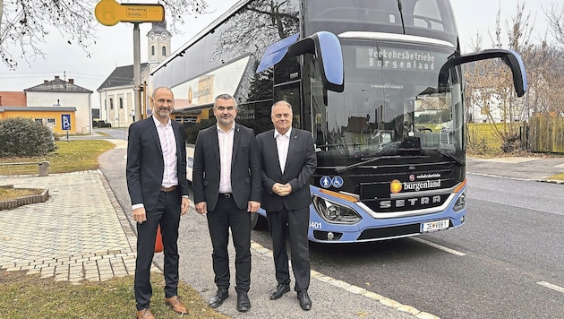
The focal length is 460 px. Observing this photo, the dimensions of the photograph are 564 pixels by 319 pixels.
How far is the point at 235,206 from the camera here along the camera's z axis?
4.16 meters

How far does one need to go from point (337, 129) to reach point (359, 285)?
1.79 meters

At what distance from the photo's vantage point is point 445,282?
5164 mm

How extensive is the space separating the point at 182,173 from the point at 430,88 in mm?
3472

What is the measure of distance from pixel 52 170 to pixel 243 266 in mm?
15956

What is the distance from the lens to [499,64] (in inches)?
928

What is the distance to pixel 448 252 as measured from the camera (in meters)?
6.38

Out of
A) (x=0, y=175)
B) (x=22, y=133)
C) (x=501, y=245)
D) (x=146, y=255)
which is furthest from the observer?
(x=22, y=133)

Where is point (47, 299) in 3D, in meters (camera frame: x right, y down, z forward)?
(-2.21, 1.32, 4.31)

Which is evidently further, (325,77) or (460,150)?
(460,150)

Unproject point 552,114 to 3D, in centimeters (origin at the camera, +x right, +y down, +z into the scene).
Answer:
(1403, -234, 2372)

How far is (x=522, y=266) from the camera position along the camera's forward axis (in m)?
5.76

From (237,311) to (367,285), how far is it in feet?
5.41

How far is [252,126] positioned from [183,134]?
10.2ft

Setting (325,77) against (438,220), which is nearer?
(325,77)

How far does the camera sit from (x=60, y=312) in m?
4.02

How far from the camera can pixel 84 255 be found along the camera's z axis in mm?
6043

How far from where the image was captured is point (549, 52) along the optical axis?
944 inches

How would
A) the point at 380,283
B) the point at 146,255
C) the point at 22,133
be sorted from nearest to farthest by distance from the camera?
1. the point at 146,255
2. the point at 380,283
3. the point at 22,133

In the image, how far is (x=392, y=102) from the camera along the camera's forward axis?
18.3ft

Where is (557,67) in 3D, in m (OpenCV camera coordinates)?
(14.71, -4.90, 24.45)

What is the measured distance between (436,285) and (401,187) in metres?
1.18

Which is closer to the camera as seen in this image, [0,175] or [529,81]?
[0,175]
